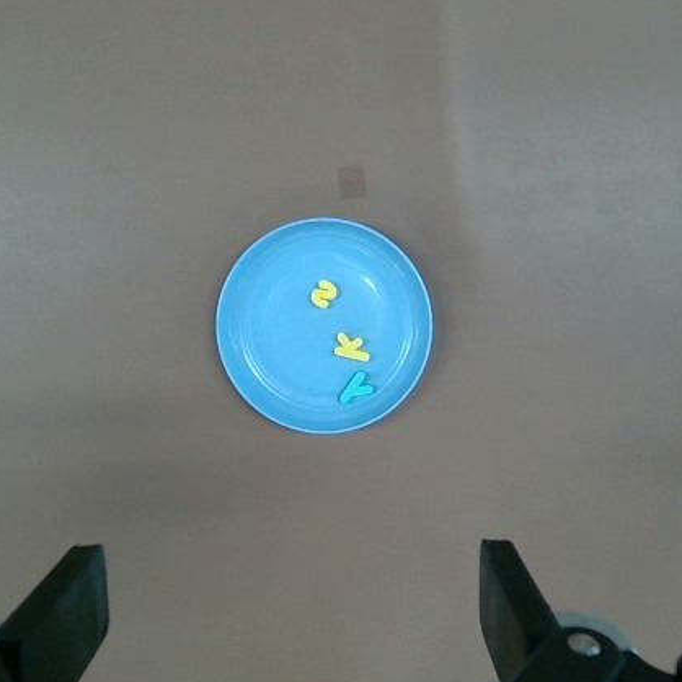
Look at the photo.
Query: Along the approach axis only, how far from the fingertips to the blue plate at pixel <283, 320>? I need it in millimetres. No need to be exact.
Result: roughly 434 mm
Query: do i go right to grab the blue plate at pixel <283, 320>? Answer yes or no.
Result: no
Query: Homework: given the wrist camera view, must the robot's hand move up or down to point directly at the blue plate at pixel <283, 320>?
Result: up
